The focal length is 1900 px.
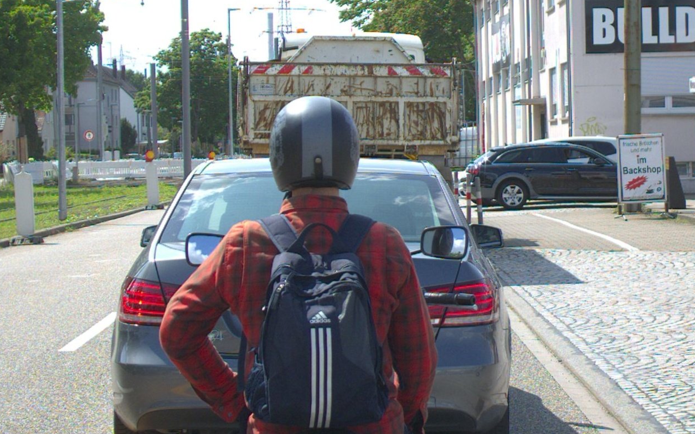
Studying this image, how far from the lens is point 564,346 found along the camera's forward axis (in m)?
14.5

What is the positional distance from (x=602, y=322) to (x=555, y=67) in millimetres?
43879

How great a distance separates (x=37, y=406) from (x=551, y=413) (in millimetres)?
3035

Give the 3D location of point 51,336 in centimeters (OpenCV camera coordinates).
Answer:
(-237, 95, 1527)

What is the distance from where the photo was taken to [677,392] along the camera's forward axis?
11.6 m

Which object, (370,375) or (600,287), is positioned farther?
(600,287)

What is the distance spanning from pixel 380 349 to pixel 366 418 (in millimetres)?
170

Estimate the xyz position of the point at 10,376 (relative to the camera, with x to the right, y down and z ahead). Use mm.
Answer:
(-2262, 1059, 12808)

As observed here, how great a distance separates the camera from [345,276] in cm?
477

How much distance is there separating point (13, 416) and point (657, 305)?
7873 mm

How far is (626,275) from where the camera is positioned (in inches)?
829

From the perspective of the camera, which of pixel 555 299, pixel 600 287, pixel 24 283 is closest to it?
pixel 555 299

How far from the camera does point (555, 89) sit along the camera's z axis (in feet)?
195

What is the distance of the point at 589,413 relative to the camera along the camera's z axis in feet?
36.4

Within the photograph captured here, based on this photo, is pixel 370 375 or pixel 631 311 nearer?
pixel 370 375

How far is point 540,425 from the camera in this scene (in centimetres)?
1059

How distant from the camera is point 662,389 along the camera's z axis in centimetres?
1173

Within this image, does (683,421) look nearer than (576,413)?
Yes

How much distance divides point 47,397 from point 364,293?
23.9 ft

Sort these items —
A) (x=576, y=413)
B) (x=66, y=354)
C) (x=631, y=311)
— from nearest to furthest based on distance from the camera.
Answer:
1. (x=576, y=413)
2. (x=66, y=354)
3. (x=631, y=311)

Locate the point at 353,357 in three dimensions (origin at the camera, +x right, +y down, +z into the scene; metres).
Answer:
(0.01, 0.34, 4.59)

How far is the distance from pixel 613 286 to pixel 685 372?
7.06m

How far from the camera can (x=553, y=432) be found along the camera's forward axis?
34.1ft
